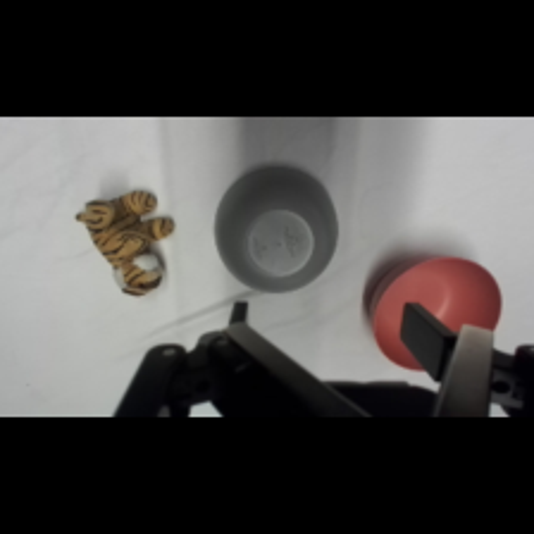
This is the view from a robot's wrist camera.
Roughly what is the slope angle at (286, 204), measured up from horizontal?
27 degrees
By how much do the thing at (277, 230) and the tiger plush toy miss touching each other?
6.3 cm
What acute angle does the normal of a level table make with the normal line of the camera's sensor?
18 degrees
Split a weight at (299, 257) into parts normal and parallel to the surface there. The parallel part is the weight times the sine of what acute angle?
4 degrees
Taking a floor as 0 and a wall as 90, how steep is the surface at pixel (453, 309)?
34 degrees
